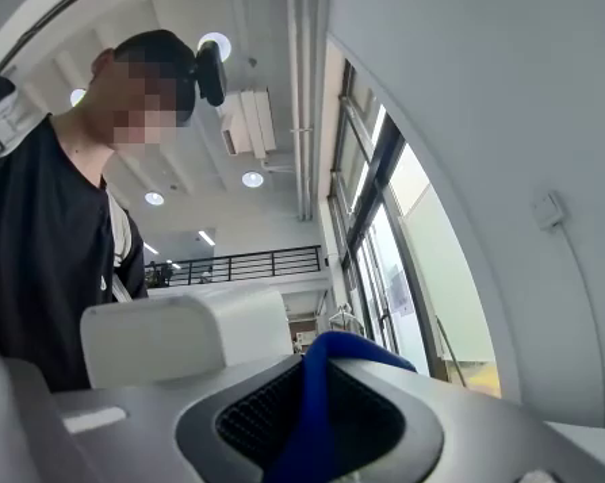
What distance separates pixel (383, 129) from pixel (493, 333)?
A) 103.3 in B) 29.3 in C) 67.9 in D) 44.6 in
C
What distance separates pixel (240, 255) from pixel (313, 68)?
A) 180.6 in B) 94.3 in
A
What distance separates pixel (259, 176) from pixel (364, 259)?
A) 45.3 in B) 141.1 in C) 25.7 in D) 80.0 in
B
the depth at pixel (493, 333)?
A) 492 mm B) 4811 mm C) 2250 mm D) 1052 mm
A
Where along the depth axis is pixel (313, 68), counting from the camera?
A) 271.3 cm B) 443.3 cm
A
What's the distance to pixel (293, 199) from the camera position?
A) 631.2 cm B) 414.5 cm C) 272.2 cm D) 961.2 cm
A
